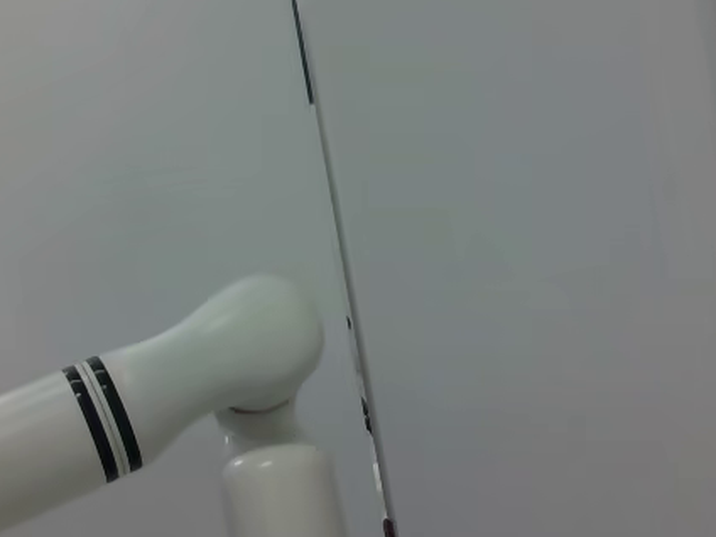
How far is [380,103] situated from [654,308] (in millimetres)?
267

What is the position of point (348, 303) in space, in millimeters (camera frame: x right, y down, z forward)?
(-7, 28, 812)

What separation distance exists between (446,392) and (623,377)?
138 mm

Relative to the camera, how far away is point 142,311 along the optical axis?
32.81 inches

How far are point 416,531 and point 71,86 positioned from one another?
455 millimetres

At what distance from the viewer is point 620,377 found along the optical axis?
80.5 centimetres

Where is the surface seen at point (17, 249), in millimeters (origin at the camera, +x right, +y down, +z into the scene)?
(-282, -16, 841)

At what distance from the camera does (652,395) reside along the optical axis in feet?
2.644

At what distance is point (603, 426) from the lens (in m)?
0.803

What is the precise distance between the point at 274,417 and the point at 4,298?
1.158ft

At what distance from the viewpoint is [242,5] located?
84.2cm

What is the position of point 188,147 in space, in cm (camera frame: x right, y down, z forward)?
(-14.0, -10.0, 83.9)

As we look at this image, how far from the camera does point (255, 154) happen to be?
836 millimetres

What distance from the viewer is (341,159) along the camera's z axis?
0.810 meters

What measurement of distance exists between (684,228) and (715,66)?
5.12 inches

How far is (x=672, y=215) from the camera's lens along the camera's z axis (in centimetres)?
81.0

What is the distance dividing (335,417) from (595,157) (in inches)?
11.36

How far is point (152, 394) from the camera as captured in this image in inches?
21.34
